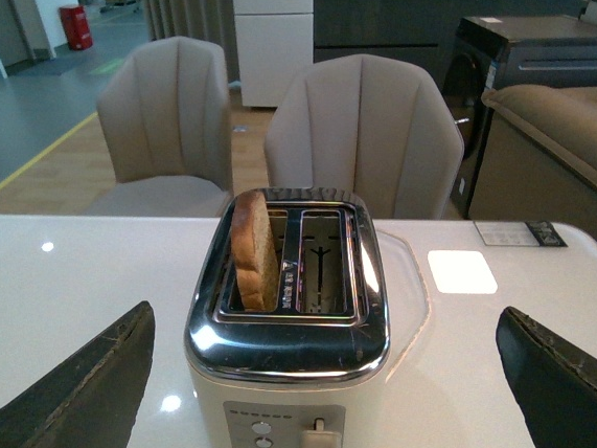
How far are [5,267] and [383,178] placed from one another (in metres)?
0.887

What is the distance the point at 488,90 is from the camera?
1.752 meters

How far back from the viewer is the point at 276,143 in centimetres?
102.8

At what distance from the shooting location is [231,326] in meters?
0.298

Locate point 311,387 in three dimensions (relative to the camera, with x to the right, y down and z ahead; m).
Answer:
(0.008, 0.106, 0.268)

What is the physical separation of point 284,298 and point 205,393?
89mm

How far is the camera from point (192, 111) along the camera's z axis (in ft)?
4.548

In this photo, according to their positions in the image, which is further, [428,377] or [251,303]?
[428,377]

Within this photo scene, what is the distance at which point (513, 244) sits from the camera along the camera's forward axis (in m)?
0.693

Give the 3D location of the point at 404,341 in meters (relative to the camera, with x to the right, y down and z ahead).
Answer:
(0.133, 0.148, 0.526)

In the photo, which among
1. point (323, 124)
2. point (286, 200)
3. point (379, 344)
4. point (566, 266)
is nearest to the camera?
point (379, 344)

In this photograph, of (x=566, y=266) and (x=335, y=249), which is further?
(x=566, y=266)

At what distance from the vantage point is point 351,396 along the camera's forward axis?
27.5 centimetres

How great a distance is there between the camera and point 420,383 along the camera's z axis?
47.6 cm

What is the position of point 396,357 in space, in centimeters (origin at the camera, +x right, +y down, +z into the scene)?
(11.9, 16.2, 50.5)

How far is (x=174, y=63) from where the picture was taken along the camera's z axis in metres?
1.353

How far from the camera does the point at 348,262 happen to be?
14.38 inches

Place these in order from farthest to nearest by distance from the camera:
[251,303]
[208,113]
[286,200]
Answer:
[208,113] → [286,200] → [251,303]

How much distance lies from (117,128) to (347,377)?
1371mm

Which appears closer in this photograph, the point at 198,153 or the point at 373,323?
the point at 373,323

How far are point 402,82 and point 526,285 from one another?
2.089ft

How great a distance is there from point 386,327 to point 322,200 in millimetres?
177

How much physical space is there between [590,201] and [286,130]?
0.880 meters
